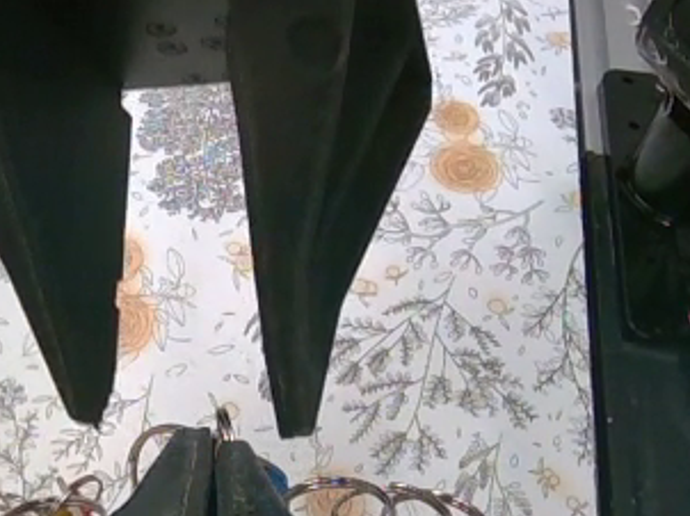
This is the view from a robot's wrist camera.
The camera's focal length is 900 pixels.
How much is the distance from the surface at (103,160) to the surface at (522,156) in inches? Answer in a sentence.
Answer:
That's roughly 15.0in.
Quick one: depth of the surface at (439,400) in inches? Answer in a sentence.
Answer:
Its depth is about 16.8in.
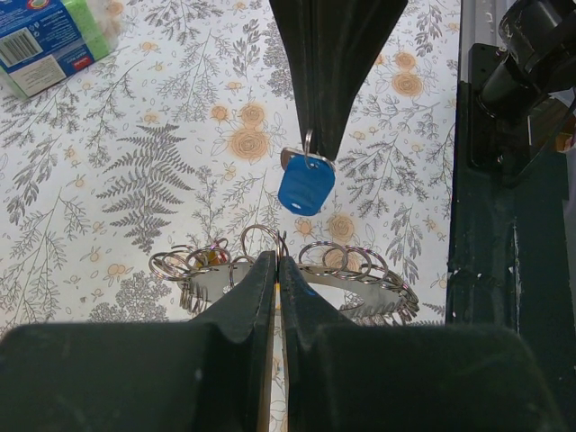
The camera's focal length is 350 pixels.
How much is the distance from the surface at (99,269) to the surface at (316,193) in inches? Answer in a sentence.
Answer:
That's roughly 10.8in.
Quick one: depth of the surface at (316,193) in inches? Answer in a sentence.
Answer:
Its depth is about 6.1in.
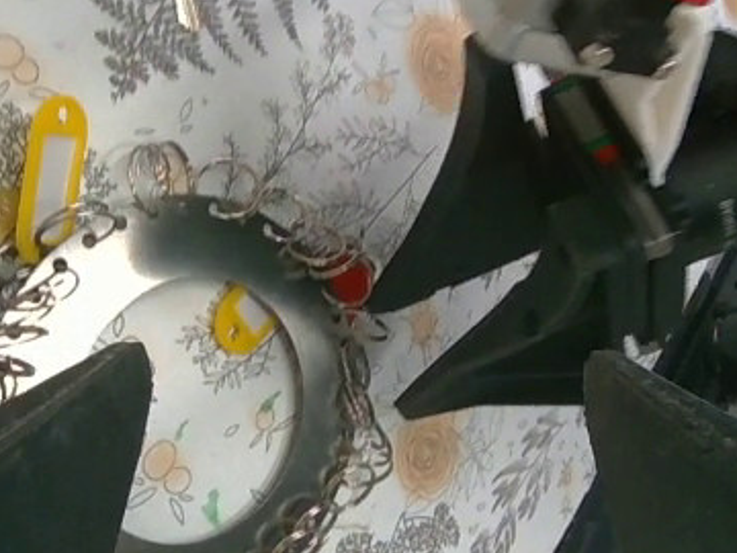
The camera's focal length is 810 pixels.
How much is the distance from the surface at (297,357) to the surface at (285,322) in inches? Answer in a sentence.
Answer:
That's roughly 0.6in.
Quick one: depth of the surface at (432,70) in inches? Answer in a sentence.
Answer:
Its depth is about 14.2in.
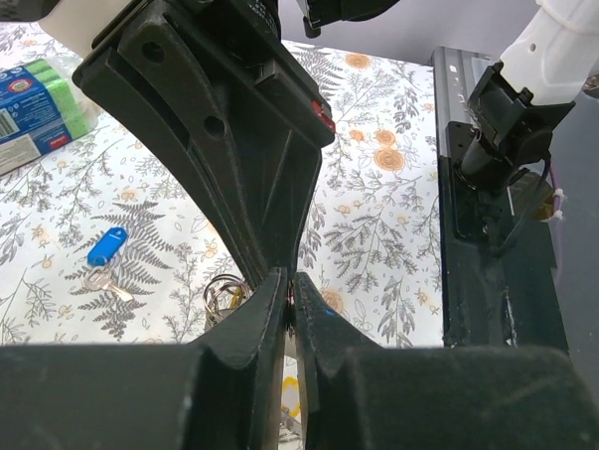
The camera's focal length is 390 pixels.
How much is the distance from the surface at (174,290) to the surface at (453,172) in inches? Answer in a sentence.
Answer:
That's roughly 14.3in.
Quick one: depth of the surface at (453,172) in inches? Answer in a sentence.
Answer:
Its depth is about 19.6in.
